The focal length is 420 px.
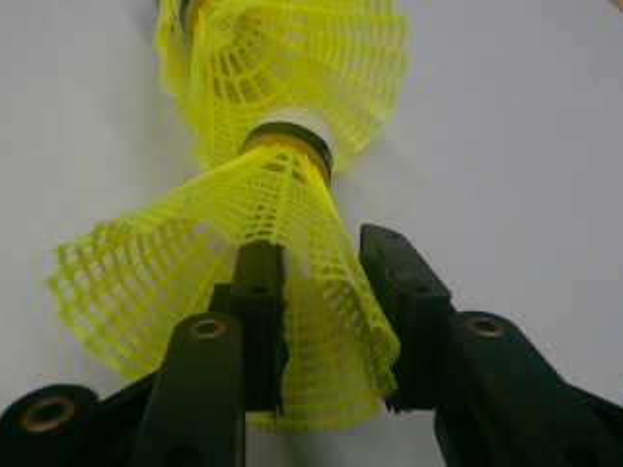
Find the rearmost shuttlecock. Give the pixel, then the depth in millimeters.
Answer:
[193, 263], 97 millimeters

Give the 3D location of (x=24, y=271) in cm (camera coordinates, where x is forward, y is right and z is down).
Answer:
(10.3, -7.4, 1.0)

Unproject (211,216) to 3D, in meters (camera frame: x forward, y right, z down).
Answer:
(0.086, -0.021, -0.003)

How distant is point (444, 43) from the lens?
0.20m

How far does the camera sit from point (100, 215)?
0.381ft

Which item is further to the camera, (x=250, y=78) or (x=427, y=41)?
(x=427, y=41)

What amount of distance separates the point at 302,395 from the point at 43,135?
11.0 centimetres

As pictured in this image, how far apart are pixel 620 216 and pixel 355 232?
4.24 inches

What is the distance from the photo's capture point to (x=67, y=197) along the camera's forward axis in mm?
116

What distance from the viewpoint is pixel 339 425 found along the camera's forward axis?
0.09 metres

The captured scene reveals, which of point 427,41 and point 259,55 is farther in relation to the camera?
point 427,41

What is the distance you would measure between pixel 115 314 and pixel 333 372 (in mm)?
48

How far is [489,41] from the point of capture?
0.21 metres

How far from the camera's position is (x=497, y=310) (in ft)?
0.43

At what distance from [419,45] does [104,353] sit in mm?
183

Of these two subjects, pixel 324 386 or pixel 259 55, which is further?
pixel 259 55

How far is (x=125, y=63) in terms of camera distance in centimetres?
14.9

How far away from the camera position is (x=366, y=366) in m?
0.09
